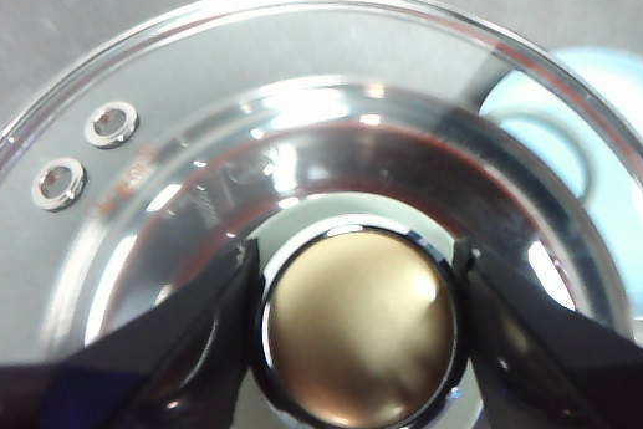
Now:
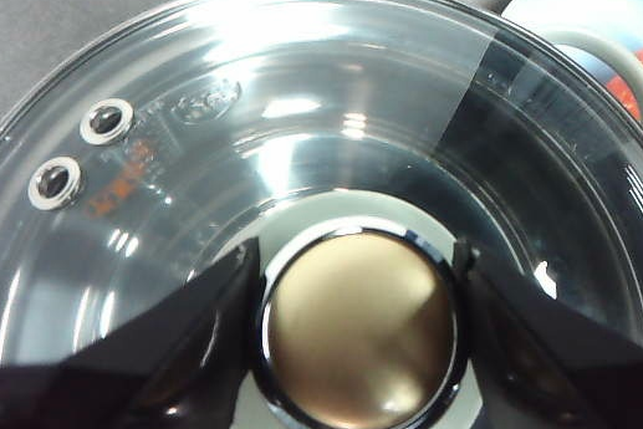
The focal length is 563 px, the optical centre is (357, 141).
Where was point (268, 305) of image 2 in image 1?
moved
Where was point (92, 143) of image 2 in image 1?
moved
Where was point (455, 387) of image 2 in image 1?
moved
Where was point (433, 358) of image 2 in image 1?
moved
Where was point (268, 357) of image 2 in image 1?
moved
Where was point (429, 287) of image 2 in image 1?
moved
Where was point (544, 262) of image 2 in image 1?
hidden
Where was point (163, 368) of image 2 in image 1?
on the gripper
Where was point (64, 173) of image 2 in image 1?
moved
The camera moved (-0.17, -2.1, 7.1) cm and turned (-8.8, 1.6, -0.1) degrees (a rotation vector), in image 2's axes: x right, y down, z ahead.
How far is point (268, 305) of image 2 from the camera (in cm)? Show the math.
Match in image 1: it moved, so can't triangulate
Depth ≈ 11.5 cm
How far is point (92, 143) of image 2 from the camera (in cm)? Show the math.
Match in image 1: it moved, so can't triangulate
Depth ≈ 18.9 cm
